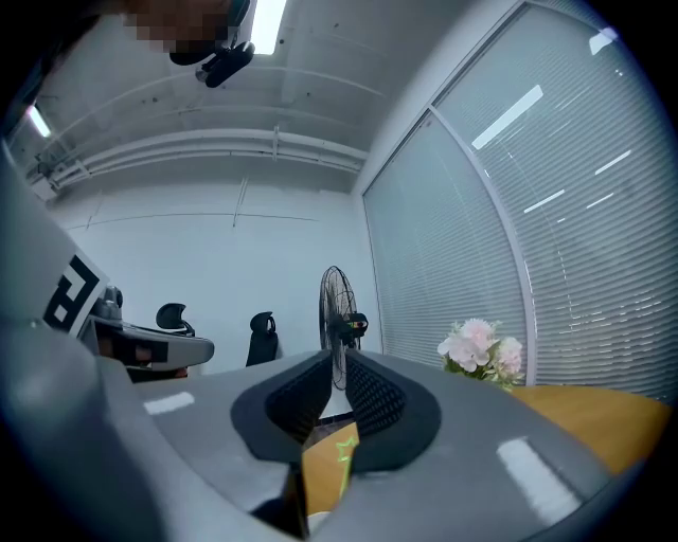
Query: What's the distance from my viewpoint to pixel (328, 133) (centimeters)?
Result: ~184.9 centimeters
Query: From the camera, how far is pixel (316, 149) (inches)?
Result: ~58.1 inches
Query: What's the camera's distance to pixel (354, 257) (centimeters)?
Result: ~174.9 centimeters
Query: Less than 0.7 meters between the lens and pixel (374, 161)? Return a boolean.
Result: False
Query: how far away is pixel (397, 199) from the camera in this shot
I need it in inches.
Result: ~46.9 inches
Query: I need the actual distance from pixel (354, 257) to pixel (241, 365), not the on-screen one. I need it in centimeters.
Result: ~152.5 centimeters
